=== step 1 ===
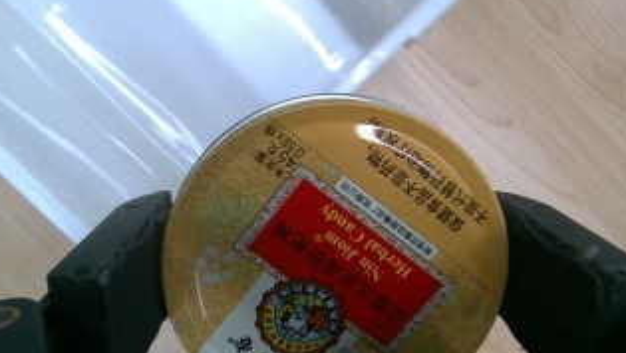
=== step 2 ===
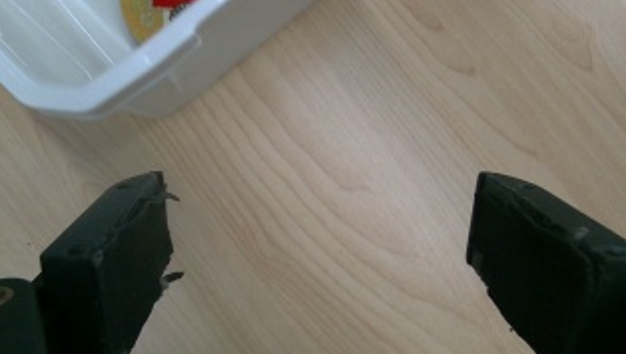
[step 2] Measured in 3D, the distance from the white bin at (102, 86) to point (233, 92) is 5.3 in.
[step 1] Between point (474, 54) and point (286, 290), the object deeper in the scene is point (474, 54).
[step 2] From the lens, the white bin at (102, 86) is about 4.7 in away.
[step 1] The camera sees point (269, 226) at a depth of 2.9 in.
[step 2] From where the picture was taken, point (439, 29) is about 10.5 in away.
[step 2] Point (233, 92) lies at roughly 9.9 in from the camera.
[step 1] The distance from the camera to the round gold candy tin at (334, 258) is 2.9 in.
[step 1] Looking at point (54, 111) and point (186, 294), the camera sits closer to point (186, 294).
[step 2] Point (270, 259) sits 10.1 in from the camera.
